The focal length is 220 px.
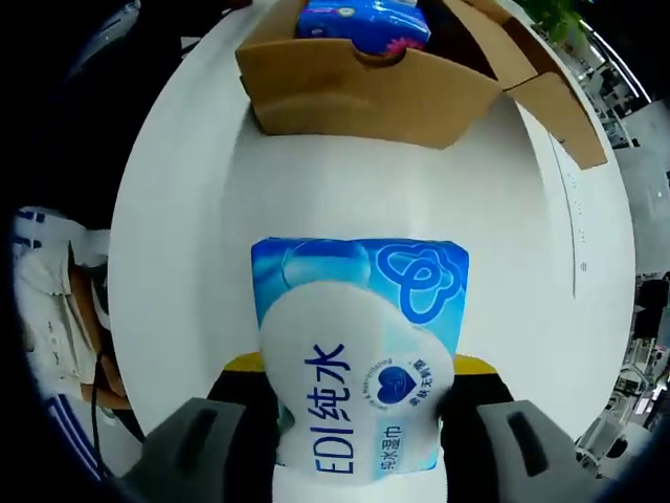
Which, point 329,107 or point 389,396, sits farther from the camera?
point 329,107

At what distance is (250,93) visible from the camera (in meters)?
0.10

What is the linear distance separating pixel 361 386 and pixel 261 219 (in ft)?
0.43

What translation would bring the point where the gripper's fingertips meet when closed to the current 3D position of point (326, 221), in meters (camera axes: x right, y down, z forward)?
(-0.028, -0.079, 0.027)

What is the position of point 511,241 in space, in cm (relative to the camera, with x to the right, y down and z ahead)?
(15.0, -1.3, 16.5)

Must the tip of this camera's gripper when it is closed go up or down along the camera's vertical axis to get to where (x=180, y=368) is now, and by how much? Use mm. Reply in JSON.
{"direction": "down", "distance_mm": 47}

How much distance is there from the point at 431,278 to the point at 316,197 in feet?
0.36

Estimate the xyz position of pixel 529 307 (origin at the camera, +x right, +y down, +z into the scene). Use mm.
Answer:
(179, 52, 162)

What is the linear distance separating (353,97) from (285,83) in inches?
1.73

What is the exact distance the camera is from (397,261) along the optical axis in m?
0.07

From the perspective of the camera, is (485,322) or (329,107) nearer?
(329,107)

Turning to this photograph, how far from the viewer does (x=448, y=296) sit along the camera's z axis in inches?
2.83

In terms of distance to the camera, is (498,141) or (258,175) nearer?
(258,175)

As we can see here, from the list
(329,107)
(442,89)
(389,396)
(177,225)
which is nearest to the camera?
(389,396)

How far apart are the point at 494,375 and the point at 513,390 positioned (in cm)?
17.1

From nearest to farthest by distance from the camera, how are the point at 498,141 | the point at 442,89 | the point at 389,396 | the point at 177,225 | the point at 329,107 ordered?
the point at 389,396, the point at 442,89, the point at 329,107, the point at 177,225, the point at 498,141

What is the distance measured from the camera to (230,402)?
55 millimetres

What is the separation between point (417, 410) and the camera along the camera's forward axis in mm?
65

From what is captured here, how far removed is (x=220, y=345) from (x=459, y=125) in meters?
0.25

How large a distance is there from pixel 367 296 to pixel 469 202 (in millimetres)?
148

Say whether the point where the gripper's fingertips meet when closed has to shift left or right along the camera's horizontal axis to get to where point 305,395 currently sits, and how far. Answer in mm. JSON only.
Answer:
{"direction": "left", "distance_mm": 27}

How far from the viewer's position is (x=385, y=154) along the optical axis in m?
0.16

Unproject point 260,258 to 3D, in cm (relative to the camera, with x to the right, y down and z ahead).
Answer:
(-3.1, 0.1, 7.2)

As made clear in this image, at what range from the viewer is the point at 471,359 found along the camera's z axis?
85 mm

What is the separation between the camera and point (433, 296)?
2.82 inches

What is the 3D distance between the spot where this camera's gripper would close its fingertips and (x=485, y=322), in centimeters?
10.8

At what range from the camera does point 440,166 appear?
0.17m
